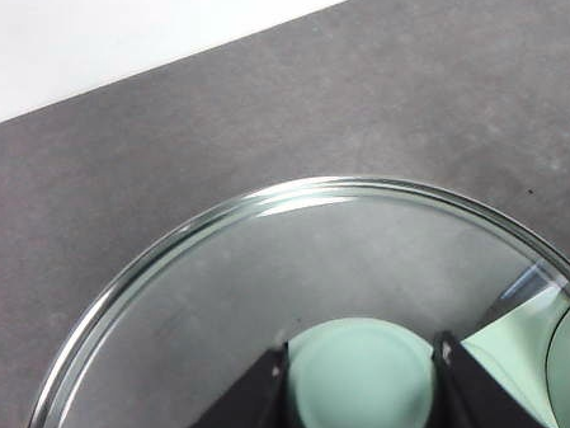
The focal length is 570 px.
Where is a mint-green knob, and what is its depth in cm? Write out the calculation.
Pixel: (362, 427)
Opposite edges: (288, 403), (434, 403)
Size in the image = 434 - 288 = 146 px
Real size ≈ 2.6 cm
Distance from the camera = focal length * real size / size in the image = 570 * 2.6 / 146 = 10.2 cm
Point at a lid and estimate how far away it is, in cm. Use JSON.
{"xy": [182, 315], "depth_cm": 16.6}
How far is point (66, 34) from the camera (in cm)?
45.4
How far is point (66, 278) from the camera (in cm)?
41.2
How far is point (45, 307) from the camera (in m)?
0.40
